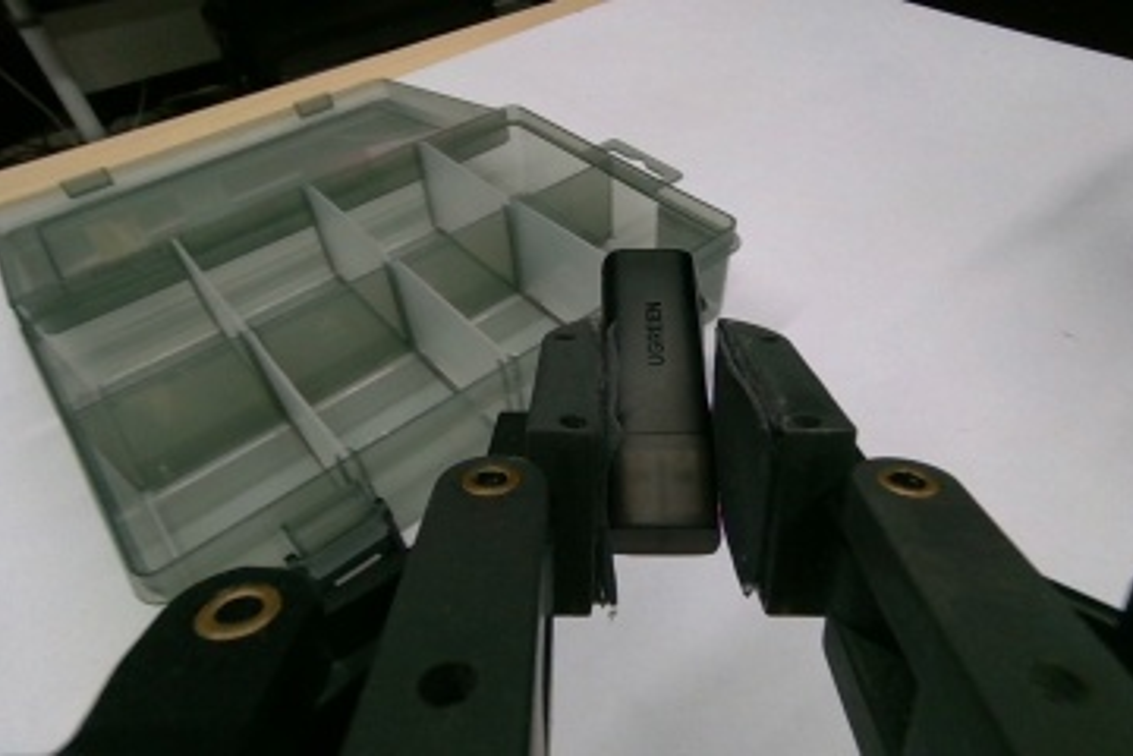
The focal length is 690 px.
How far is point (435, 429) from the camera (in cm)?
18.0
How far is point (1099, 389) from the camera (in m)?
0.233
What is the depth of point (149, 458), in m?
0.199
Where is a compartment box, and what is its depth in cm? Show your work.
Location: (394, 285)
Opposite edges: (69, 429), (688, 197)
Size in the image = √((688 − 69)² + (429 − 197)²) = 661 px
True size ≈ 20.1 cm
Depth = focal length × true size ÷ size in the image = 690 × 20.1 ÷ 661 = 21.0 cm
